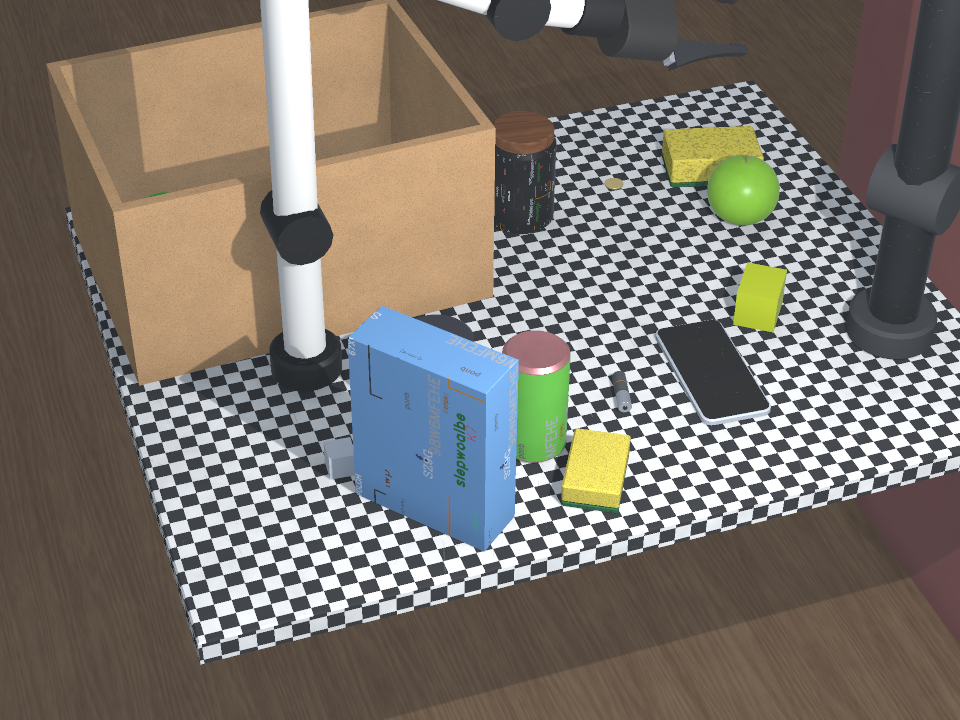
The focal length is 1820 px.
* **farther from viewpoint pixel (96, 650) vs pixel (343, 206):** pixel (96, 650)
* **farther from viewpoint pixel (477, 236) vs the box seen at (434, 426):** pixel (477, 236)
* **farther from viewpoint the block seen at (339, 458) vs the jar seen at (524, 172):** the jar
* **farther from viewpoint pixel (233, 290) vs the sponge seen at (704, 152):** the sponge seen at (704, 152)
* **farther from viewpoint pixel (551, 107) vs pixel (533, 142):** pixel (551, 107)
* **estimated 3D distance, the box seen at (434, 426) to the sponge seen at (704, 152):** 68 cm
* **distance camera to pixel (312, 26):** 205 cm
* **line length the block seen at (339, 458) to the jar seen at (524, 172):** 45 cm
